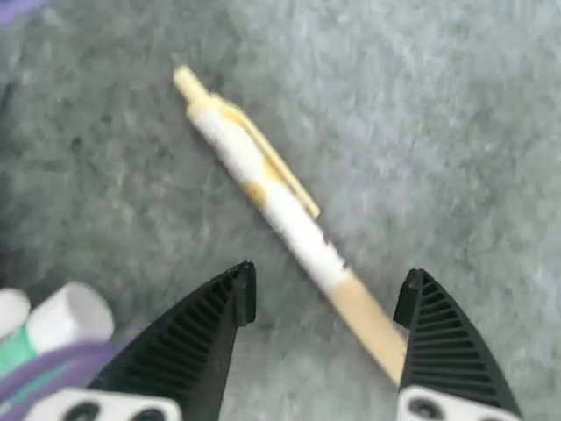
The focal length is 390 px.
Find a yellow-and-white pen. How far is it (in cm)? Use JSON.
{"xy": [252, 161], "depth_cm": 11.5}
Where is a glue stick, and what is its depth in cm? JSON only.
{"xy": [74, 316], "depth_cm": 10.4}
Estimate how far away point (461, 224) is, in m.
0.13
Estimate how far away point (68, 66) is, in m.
0.12
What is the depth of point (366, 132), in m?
0.13
